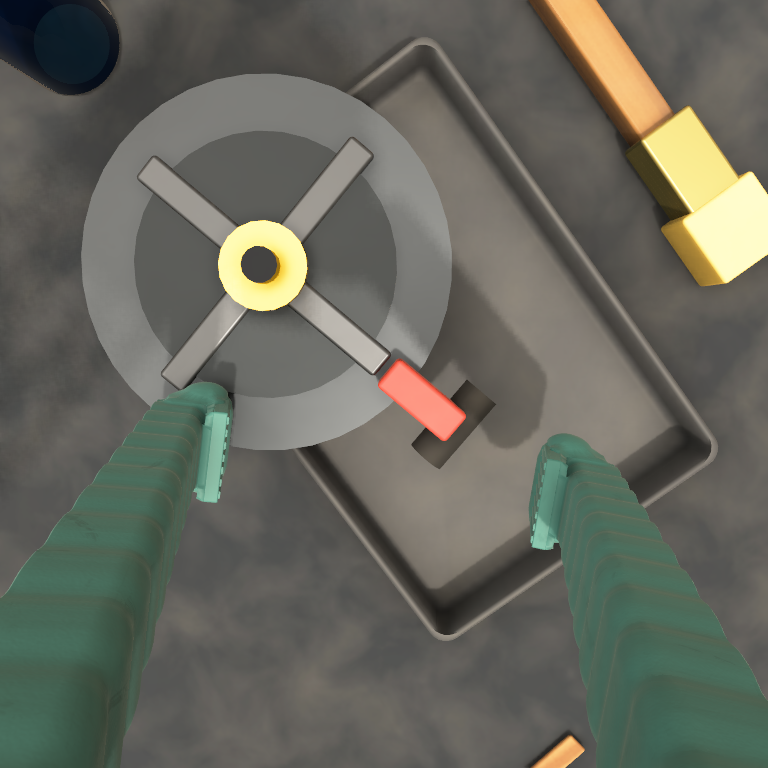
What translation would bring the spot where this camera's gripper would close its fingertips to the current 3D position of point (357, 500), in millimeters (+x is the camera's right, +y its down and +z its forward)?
(-14, 31, 71)

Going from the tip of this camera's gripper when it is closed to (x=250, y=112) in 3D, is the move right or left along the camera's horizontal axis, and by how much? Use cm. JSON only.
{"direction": "left", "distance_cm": 5.9}

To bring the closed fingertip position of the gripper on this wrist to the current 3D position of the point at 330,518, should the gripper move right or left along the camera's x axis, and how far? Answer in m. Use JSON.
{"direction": "left", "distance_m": 0.030}

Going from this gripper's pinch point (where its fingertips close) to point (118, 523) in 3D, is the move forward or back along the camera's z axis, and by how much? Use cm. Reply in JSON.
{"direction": "back", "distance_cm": 16.2}

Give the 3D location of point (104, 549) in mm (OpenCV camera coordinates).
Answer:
(-54, 32, 127)

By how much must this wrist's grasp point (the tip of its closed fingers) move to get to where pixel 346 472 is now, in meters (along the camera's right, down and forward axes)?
(-0.020, 0.015, 0.071)

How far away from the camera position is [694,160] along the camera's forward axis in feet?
1.074

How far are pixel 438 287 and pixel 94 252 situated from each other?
158 millimetres

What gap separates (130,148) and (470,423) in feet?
0.648

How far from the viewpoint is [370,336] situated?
29.9 cm

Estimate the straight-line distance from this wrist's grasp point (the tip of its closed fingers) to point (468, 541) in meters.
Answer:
0.104

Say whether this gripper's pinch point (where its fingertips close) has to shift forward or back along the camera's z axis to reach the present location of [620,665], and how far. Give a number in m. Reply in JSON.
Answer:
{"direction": "back", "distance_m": 0.180}

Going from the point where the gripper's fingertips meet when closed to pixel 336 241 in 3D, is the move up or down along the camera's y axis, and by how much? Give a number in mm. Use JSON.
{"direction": "up", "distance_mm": 99}

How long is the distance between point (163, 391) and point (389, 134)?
0.156 m

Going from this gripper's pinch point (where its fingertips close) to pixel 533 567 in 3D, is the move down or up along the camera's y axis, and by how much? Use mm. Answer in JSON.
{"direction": "down", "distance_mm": 64}

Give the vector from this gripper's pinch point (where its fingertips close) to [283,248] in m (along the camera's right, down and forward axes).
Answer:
(-0.044, -0.095, -0.010)

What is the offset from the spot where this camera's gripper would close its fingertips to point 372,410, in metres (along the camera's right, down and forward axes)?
(-0.004, -0.023, 0.003)

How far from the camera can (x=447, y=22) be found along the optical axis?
0.351 meters

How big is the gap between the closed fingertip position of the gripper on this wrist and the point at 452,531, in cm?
9.7

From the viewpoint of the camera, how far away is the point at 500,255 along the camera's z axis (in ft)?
1.175
